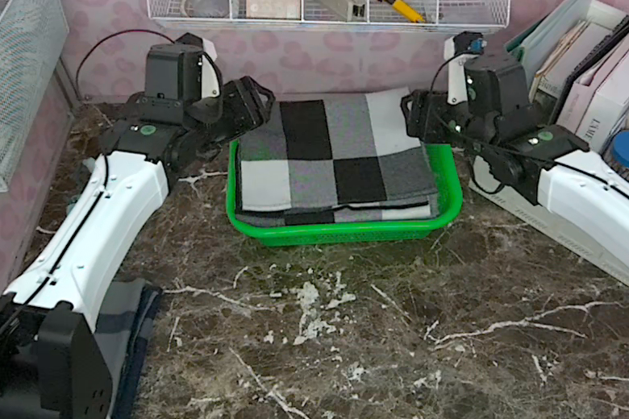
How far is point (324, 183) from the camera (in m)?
0.98
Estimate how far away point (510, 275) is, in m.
0.98
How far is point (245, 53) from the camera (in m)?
1.20
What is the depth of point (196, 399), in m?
0.86
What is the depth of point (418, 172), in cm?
98.6
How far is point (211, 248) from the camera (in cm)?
101.5
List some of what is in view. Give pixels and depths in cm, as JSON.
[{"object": "green binder folder", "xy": [531, 46], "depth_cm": 86.0}]
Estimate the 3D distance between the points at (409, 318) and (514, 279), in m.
0.19
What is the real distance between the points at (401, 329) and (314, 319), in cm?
13.4
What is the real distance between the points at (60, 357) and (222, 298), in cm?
52.3
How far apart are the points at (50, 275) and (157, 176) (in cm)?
13.9
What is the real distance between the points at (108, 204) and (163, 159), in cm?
7.7
